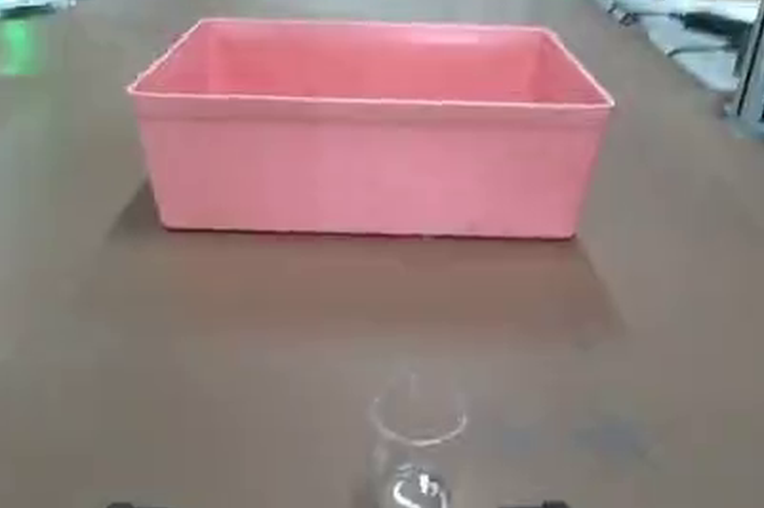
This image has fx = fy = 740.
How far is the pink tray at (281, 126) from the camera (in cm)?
48.5
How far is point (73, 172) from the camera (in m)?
0.615
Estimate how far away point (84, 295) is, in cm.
45.1
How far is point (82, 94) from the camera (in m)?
0.797
